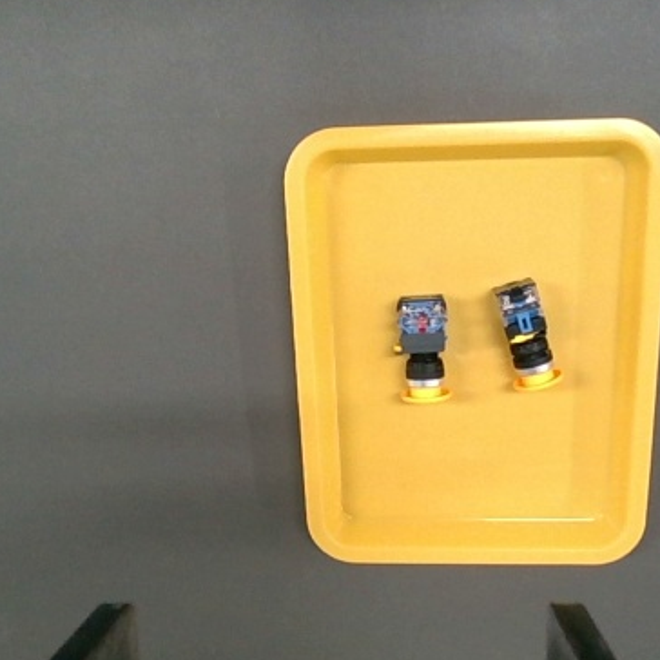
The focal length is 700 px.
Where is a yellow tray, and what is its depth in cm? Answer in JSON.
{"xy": [497, 474], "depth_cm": 57.2}
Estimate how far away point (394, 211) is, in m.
0.52
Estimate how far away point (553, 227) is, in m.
0.51
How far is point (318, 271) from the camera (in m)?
0.52
